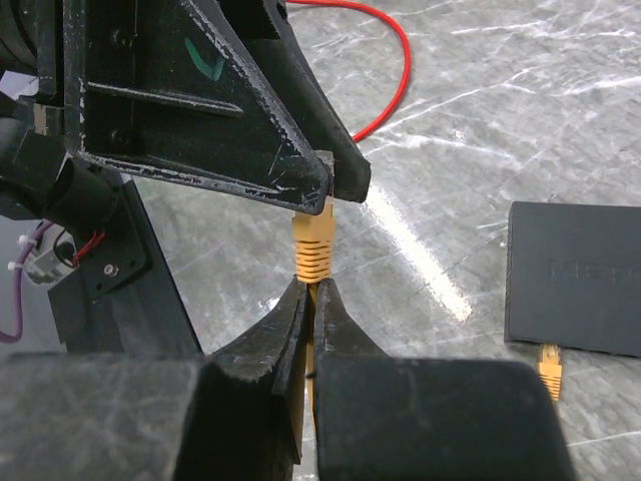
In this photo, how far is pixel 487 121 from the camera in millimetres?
347

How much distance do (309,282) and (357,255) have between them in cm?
20.3

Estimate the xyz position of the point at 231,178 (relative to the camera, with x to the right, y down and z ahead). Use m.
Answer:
(-0.030, -0.018, 0.121)

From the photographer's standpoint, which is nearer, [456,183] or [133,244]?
[456,183]

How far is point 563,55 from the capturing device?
1.151 ft

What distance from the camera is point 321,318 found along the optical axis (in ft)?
0.33

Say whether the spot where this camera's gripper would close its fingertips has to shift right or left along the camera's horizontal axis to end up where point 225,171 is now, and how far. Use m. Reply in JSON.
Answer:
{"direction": "left", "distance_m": 0.026}

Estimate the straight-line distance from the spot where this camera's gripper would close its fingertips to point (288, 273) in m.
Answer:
0.20

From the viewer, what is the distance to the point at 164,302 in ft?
1.20

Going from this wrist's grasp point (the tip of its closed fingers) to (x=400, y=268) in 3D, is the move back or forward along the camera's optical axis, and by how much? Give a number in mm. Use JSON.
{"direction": "forward", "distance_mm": 170}

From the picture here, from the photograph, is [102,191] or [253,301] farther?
[102,191]

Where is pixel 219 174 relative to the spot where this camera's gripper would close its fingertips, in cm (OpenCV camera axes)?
(-2.8, -3.8, -2.6)

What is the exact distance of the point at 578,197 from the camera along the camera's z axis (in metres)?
0.30

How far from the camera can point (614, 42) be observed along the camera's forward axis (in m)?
0.34

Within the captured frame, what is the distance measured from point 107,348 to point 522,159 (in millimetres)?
404

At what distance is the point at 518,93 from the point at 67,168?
42.0cm

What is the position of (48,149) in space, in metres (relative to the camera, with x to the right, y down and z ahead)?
(-0.235, -0.074, 0.327)

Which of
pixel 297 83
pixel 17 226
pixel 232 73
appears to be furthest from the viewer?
pixel 17 226

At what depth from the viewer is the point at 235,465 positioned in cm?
4.8

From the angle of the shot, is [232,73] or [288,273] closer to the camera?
[232,73]

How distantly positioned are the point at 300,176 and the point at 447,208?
24.0 centimetres

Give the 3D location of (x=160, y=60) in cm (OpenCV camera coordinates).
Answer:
(-5.2, -5.6, 12.3)

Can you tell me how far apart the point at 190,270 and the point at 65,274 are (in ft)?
0.48

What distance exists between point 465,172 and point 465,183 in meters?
0.01

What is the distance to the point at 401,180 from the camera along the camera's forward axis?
0.35m

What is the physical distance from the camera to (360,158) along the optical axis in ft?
0.44

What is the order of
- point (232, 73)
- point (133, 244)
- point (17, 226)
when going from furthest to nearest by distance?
point (17, 226) > point (133, 244) > point (232, 73)
